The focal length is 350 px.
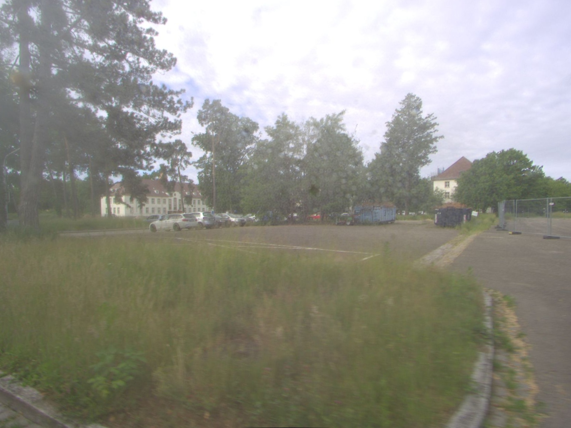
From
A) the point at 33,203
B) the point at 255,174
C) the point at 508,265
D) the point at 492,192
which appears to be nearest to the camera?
the point at 508,265

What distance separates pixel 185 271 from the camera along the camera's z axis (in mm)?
5502

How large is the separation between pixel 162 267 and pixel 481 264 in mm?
8676

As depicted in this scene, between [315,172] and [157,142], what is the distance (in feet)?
48.6

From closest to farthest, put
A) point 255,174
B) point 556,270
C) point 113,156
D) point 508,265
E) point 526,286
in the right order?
point 526,286
point 556,270
point 508,265
point 113,156
point 255,174

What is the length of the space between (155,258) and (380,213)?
92.3 ft

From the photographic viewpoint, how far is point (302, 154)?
3673 centimetres

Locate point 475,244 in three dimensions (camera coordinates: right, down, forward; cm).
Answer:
(827, 129, 1521)

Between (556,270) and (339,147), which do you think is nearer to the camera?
(556,270)

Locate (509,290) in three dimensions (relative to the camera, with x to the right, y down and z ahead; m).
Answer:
(4.33, 1.42, 6.75)

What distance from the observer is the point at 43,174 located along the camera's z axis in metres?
16.9

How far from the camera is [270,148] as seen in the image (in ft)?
108

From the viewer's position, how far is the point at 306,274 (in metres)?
5.28

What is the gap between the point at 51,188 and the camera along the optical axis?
3136 inches

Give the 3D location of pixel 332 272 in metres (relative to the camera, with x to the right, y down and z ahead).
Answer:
(0.74, 0.89, 5.54)

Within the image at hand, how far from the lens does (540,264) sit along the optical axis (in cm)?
977

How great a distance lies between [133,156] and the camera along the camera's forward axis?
21.0 meters

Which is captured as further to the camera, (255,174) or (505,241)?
(255,174)

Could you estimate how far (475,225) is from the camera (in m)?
27.2

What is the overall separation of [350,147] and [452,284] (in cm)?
2907

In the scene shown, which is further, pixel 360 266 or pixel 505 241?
pixel 505 241

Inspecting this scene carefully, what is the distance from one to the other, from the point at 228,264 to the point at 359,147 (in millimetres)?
29270

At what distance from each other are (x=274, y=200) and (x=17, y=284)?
30.8 meters
